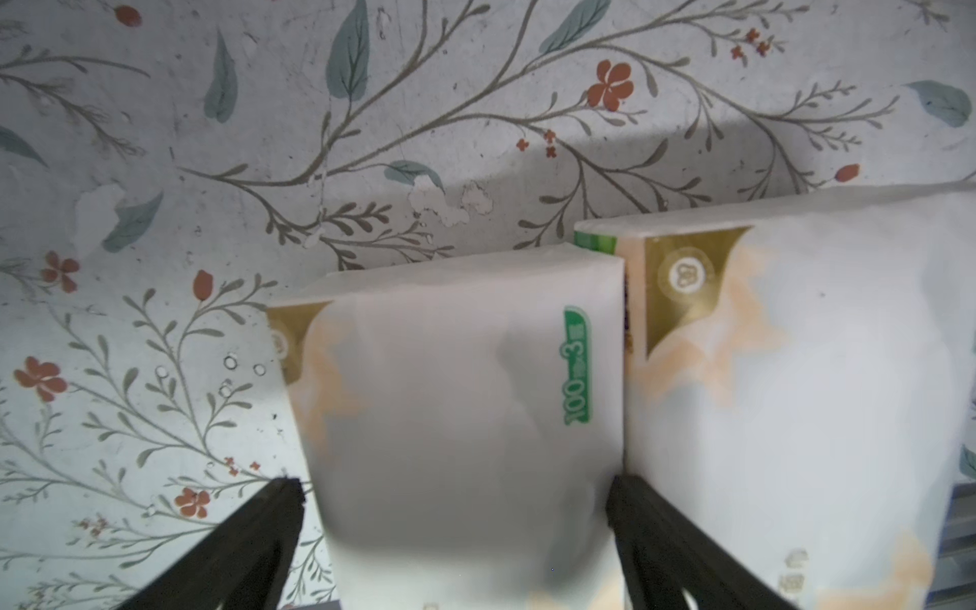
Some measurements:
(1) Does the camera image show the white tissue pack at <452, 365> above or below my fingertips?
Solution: Above.
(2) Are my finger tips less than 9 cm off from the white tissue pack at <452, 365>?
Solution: Yes.
